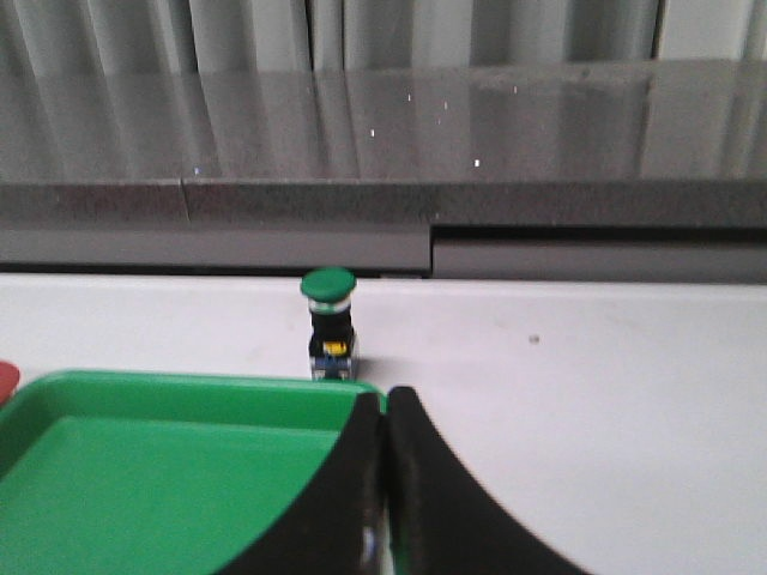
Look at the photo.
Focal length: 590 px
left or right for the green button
left
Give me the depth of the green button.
39.7 cm
